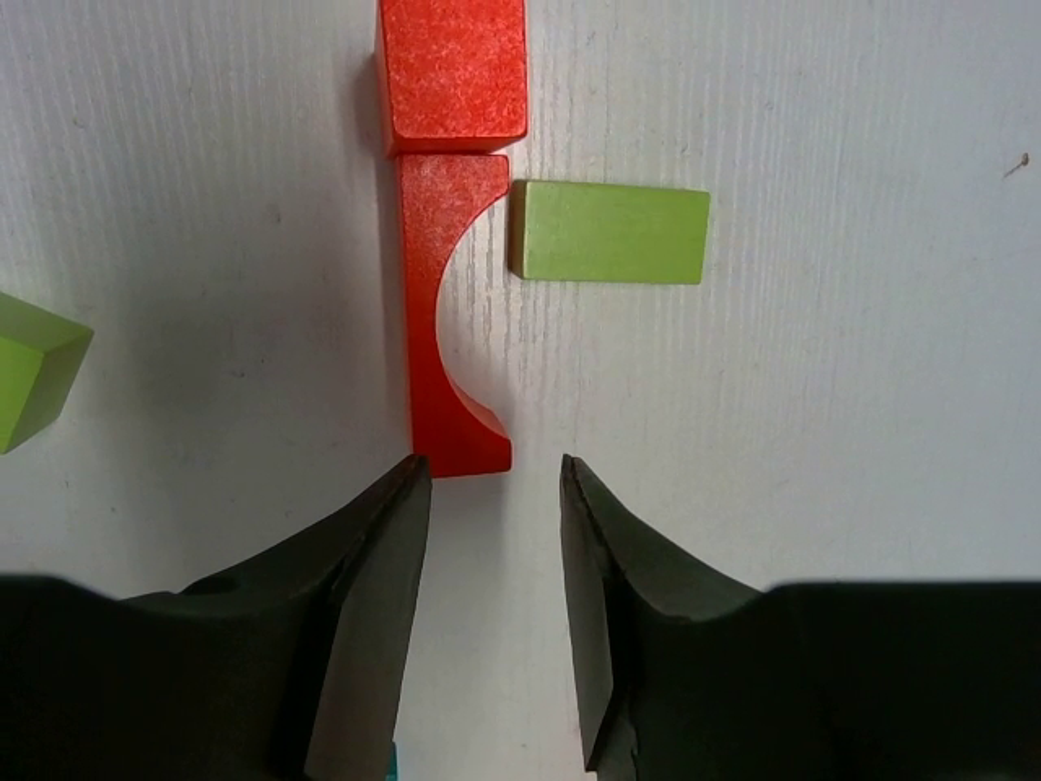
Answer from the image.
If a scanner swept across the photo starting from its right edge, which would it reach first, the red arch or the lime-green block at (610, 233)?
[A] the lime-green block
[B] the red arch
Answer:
[A]
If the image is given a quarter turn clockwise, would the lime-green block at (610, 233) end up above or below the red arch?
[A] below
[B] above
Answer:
[A]
